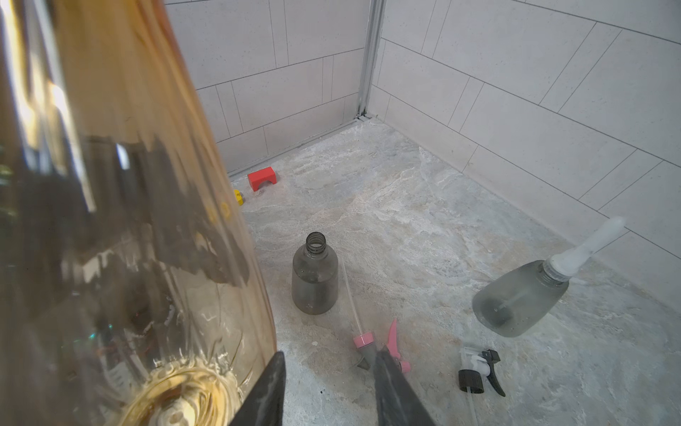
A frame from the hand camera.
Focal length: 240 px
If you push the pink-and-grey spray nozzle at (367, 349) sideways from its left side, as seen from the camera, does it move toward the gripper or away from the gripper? away from the gripper
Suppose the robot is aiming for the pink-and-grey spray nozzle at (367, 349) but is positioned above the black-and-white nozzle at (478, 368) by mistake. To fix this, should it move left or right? left
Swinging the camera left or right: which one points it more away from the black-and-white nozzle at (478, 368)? left
